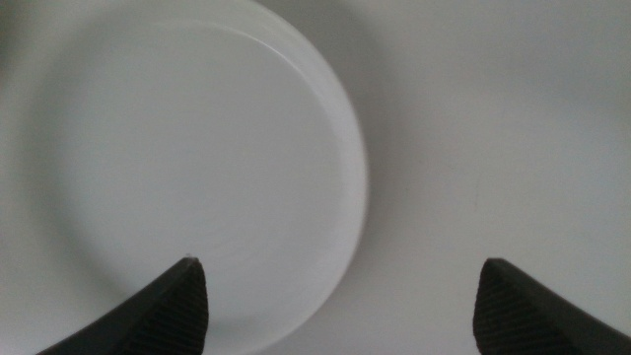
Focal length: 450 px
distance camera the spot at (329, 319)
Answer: 0.234m
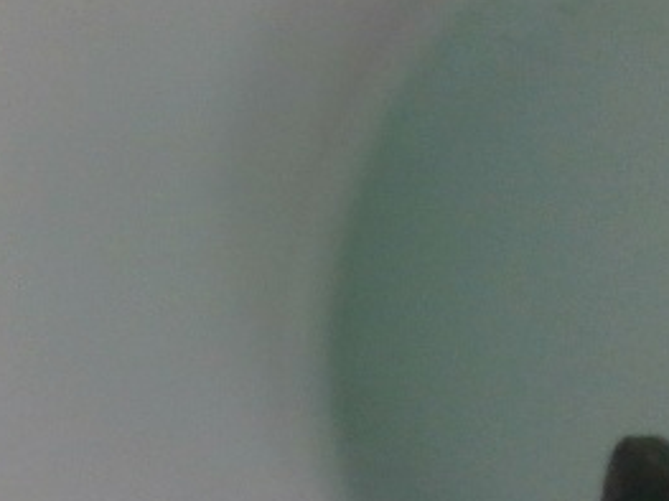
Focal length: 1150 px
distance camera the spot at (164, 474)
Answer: 0.205m
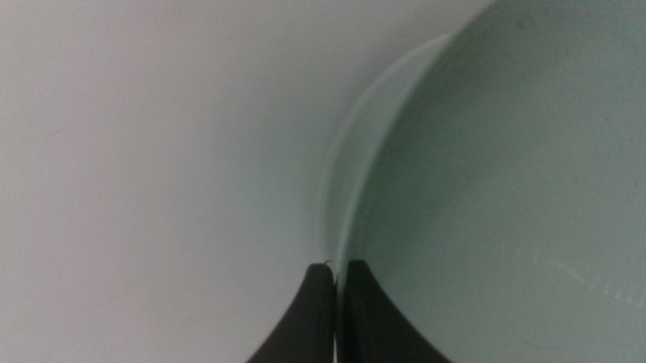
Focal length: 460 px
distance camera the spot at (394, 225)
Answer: 0.143m
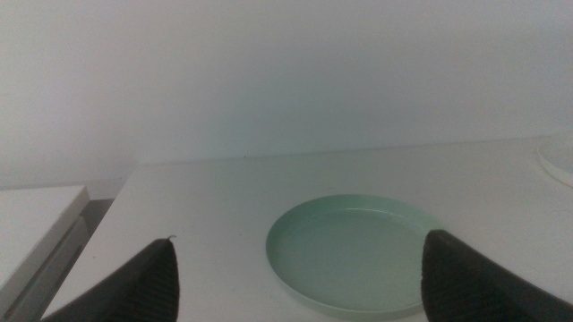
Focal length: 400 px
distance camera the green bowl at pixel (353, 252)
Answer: 0.415m
